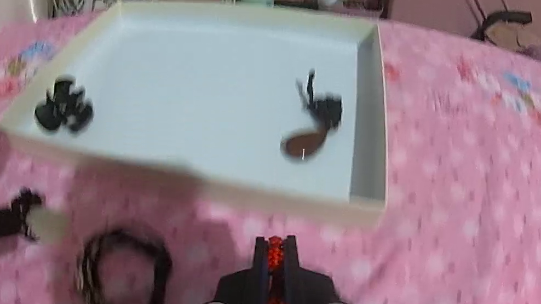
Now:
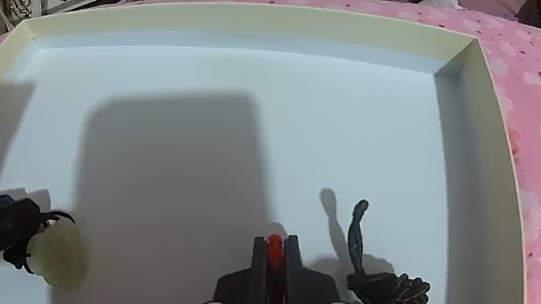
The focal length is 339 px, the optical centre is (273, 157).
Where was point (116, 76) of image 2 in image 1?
[186, 37]
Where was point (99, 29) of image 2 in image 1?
[175, 13]
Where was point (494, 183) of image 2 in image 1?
[375, 74]
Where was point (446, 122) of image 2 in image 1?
[359, 63]
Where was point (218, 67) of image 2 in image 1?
[244, 36]
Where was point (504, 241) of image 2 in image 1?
[377, 90]
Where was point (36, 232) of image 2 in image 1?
moved
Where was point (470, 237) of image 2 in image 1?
[366, 99]
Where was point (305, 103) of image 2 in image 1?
[288, 52]
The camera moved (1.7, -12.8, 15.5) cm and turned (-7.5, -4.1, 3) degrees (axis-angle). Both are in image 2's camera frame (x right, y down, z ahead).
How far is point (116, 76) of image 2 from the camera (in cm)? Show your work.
Match in image 1: (186, 37)
Lens distortion: too large to triangulate
Depth by eye ≈ 19.5 cm
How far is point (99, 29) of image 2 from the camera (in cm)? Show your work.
Match in image 1: (175, 13)
Lens distortion: too large to triangulate
Depth by eye ≈ 20.1 cm
